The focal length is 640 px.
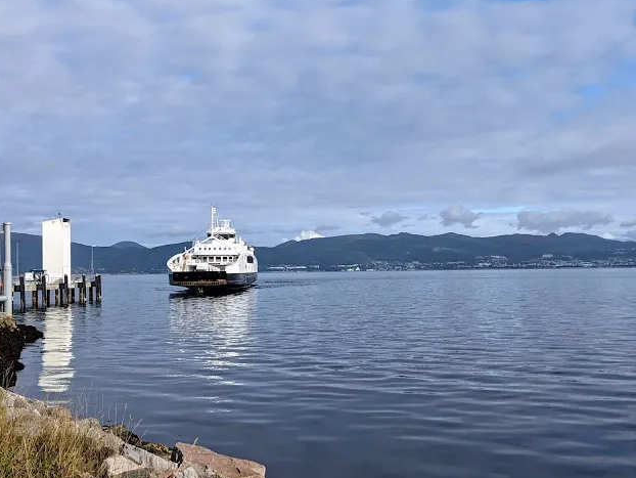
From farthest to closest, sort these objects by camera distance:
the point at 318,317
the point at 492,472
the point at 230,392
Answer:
the point at 318,317, the point at 230,392, the point at 492,472

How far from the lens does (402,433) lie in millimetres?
11989

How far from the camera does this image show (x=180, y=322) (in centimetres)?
3918

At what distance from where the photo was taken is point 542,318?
36.0 m

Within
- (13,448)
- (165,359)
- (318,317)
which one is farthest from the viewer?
(318,317)

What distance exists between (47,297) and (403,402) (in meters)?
45.1

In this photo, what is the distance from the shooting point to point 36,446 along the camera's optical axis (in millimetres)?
7867

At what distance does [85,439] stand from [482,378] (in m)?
11.9

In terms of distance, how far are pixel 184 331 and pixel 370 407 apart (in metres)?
21.4

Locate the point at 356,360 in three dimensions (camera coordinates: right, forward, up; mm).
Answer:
(1270, 21052, -4035)

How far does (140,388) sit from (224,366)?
4.04m

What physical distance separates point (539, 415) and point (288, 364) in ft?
30.4

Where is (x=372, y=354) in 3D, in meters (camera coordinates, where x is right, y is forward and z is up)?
(1.93, 22.41, -4.08)

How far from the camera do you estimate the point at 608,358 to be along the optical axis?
20.6 meters

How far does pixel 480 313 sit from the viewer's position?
134ft

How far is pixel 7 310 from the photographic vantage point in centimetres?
3148

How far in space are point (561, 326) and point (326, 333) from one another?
11.7 m

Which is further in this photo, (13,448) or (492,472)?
(492,472)

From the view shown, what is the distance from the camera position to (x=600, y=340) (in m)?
25.4

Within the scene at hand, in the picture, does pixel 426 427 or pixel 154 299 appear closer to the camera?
pixel 426 427

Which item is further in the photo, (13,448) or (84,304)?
(84,304)

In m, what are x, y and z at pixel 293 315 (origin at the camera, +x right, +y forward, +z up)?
(-1.61, 42.50, -5.14)

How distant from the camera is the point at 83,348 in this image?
26143mm
